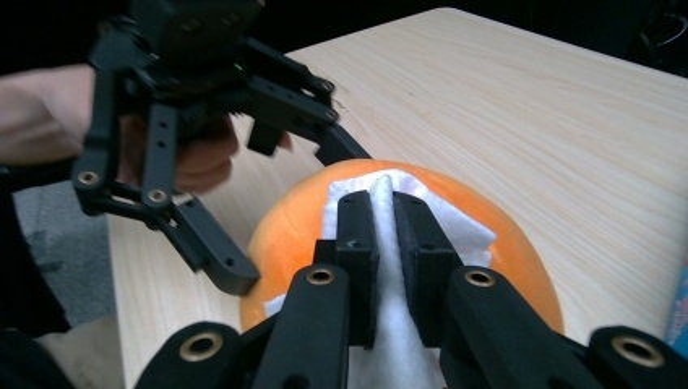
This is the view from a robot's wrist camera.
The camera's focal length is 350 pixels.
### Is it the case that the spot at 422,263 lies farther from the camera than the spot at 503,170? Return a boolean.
False

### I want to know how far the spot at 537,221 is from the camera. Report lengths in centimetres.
26.8 cm.

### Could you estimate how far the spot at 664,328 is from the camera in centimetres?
20.3 cm.

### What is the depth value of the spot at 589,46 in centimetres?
138.8 cm.

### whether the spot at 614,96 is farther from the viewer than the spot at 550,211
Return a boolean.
True

